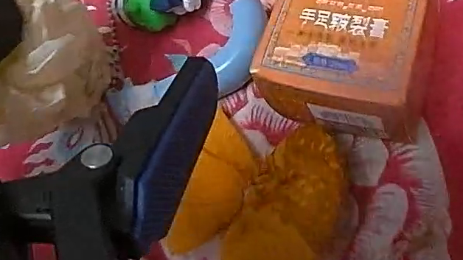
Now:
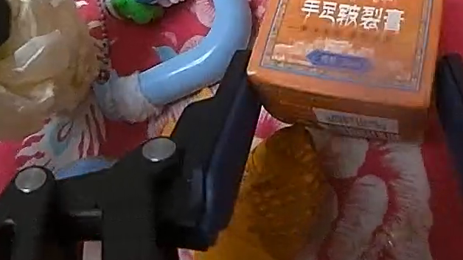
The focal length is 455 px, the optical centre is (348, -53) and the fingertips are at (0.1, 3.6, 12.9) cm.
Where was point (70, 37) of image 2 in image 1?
[81, 42]
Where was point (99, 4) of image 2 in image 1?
[109, 9]
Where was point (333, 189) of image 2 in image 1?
[354, 197]
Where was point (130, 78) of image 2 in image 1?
[145, 87]
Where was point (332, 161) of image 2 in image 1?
[355, 170]
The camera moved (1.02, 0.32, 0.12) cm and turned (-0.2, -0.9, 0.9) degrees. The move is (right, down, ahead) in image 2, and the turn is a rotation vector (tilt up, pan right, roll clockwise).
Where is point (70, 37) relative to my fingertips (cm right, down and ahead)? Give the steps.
Same point in image 1: (81, 42)
Lens distortion: too large to triangulate
Estimated depth ~ 11.9 cm
Right of the camera ~ -8.6 cm
Down from the camera ~ 2.8 cm
Offset = (right, down, depth) - fingertips = (-8.6, 2.8, 11.9) - (0.1, 3.6, 12.9) = (-8.7, -0.8, -1.0) cm
Between the fingers? no
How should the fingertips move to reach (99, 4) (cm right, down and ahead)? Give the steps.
Same point in image 1: (109, 9)
Lens distortion: too large to triangulate
Estimated depth ~ 20.4 cm
Right of the camera ~ -12.6 cm
Down from the camera ~ 2.9 cm
Offset = (right, down, depth) - fingertips = (-12.6, 2.9, 20.4) - (0.1, 3.6, 12.9) = (-12.7, -0.7, 7.5) cm
Between the fingers? no
